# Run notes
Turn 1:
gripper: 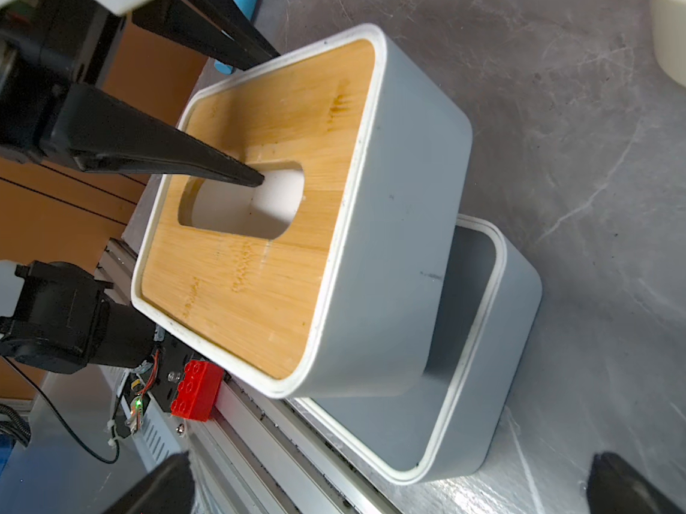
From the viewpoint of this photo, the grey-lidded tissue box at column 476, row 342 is 18 cm away.
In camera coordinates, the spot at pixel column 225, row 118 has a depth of 22 cm.
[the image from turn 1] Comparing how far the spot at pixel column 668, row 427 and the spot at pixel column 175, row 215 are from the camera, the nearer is the spot at pixel column 668, row 427.
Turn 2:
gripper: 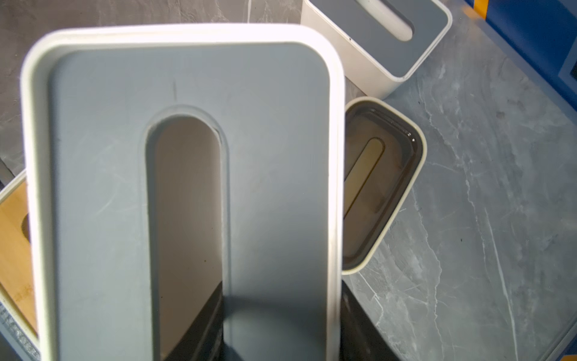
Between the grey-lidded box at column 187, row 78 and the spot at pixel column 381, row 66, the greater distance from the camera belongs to the spot at pixel column 381, row 66.
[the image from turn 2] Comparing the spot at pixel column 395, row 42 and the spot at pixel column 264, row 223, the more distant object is the spot at pixel column 395, row 42.
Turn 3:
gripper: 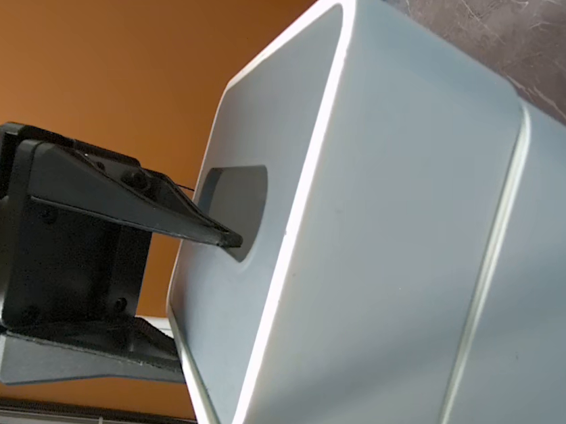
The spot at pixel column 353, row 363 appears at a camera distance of 12 cm.
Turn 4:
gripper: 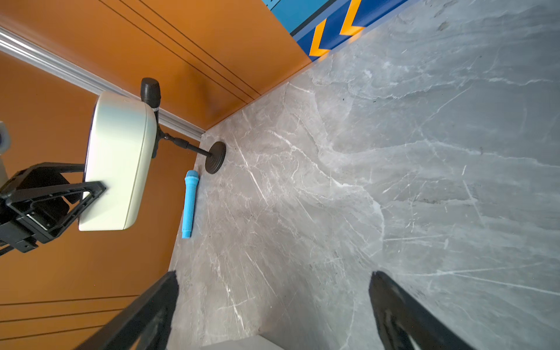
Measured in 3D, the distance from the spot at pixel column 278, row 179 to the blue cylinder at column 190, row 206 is 41 cm.
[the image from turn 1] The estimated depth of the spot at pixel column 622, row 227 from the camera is 20 cm.
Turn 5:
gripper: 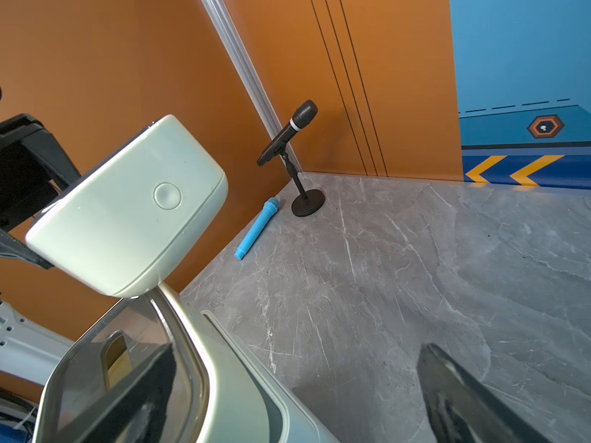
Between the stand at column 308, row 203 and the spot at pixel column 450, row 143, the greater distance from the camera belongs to the stand at column 308, row 203.
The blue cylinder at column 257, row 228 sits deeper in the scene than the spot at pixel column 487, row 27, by 40 cm.
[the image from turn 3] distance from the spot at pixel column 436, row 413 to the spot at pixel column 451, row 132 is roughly 8 cm
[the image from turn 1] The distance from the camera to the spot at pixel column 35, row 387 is 74 cm.
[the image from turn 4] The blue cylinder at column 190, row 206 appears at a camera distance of 71 cm.
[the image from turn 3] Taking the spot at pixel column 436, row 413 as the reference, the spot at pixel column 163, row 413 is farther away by 71 cm.
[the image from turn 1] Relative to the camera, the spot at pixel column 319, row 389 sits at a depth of 13 cm.
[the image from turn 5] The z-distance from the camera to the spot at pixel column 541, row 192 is 49 cm.
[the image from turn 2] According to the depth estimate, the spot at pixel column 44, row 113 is 8 cm from the camera.
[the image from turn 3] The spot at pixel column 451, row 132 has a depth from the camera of 12 cm.
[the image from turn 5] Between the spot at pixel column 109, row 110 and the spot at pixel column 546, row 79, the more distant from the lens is the spot at pixel column 109, row 110.
